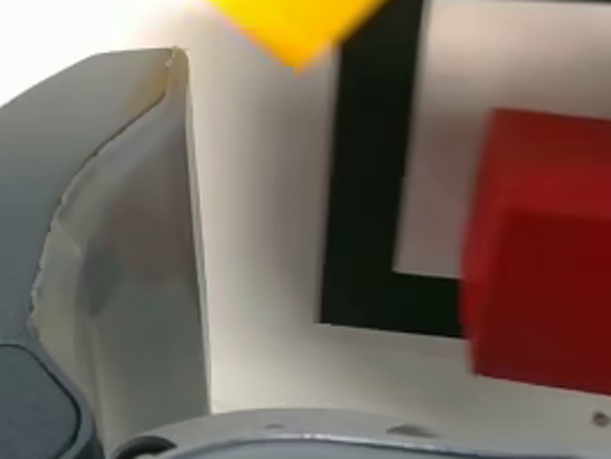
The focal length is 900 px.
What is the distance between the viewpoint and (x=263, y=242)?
0.221 metres

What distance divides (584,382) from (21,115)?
0.126 m

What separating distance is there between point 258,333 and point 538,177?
0.092m

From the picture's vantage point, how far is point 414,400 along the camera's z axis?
0.246 meters

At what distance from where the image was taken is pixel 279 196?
21.4cm

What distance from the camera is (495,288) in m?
0.174

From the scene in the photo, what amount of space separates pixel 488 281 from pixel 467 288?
27 mm

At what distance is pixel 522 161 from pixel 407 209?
3.9cm

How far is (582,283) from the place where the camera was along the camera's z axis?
0.171 meters

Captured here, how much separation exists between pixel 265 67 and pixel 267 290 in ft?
0.200

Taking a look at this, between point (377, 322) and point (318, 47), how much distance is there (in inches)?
3.95

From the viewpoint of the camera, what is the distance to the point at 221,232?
0.726 ft

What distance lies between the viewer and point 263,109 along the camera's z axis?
201mm

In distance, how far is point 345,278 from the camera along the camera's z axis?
0.740 ft

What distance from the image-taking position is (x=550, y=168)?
0.178 m

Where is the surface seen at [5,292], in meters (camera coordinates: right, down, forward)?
(-0.027, 0.006, 0.079)

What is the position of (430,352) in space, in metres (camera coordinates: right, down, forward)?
(0.031, 0.030, 0.237)

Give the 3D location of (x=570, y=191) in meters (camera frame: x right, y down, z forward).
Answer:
(0.048, -0.007, 0.172)
